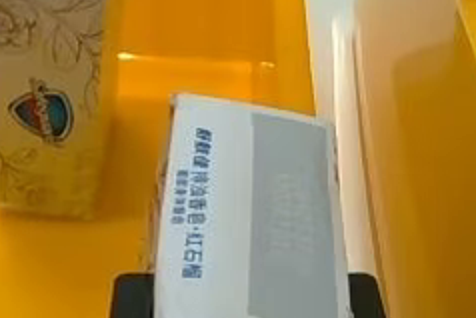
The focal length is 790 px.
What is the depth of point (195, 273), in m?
0.151
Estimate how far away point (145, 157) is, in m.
0.291
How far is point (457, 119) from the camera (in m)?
0.170
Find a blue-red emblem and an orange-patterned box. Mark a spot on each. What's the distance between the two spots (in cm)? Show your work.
Blue-red emblem: pixel (41, 111), depth ≈ 23.0 cm
Orange-patterned box: pixel (247, 271), depth ≈ 15.1 cm
Offset in the image plane ≈ 6.9 cm
Depth offset = 23.0 - 15.1 = 7.9 cm
Straight-line distance = √(offset in the image plane² + depth offset²) = √(6.9² + 7.9²) = 10.5 cm
